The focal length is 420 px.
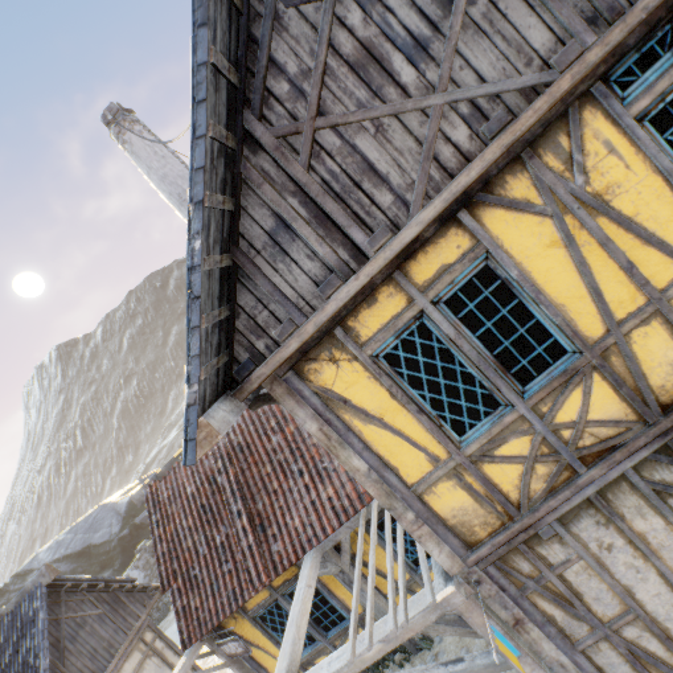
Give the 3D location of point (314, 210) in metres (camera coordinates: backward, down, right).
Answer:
(-3.69, -1.11, -0.20)

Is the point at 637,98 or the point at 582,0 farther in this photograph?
the point at 637,98

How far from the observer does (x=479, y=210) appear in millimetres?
3769

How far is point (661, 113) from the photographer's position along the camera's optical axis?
3436 mm

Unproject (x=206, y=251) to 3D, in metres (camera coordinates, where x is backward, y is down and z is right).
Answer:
(-3.31, -0.67, -1.02)

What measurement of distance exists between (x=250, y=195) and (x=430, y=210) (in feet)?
5.18

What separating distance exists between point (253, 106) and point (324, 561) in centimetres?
763

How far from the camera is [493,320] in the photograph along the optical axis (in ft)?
13.0

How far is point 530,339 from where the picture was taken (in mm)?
3976

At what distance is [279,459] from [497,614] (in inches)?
211

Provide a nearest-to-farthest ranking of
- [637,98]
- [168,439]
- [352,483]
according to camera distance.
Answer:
[637,98] → [352,483] → [168,439]

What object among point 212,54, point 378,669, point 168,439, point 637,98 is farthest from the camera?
point 168,439

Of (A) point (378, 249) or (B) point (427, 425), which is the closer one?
(A) point (378, 249)

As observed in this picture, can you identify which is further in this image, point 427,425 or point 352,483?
point 352,483

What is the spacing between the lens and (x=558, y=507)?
14.1ft

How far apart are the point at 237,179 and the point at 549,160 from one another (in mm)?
2716

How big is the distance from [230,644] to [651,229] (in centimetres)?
975

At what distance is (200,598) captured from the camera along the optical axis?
29.4 ft

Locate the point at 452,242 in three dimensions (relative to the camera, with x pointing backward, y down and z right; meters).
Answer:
(-3.86, -0.87, 1.07)

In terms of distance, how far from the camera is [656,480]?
4.18 metres

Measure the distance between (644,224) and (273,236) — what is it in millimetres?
3251

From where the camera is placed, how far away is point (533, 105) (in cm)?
326

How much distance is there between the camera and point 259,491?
914cm
